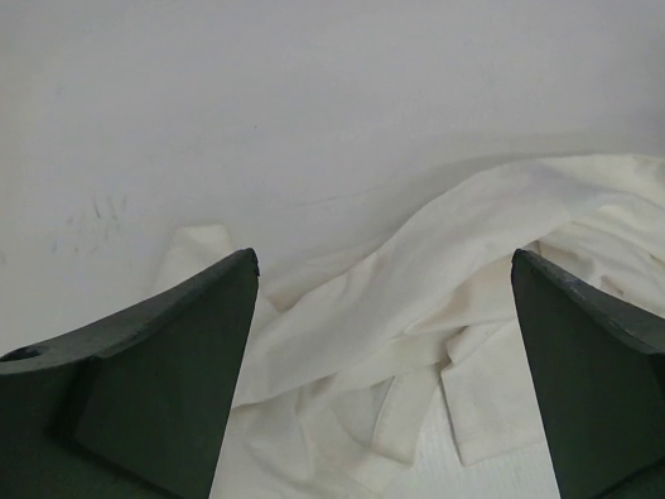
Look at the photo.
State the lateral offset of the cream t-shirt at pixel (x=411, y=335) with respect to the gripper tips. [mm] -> right: 16 mm
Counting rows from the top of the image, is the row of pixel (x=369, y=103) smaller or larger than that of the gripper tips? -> smaller
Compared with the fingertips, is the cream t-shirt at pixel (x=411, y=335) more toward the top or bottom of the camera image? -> bottom
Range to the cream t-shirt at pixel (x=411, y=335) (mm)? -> 319 mm
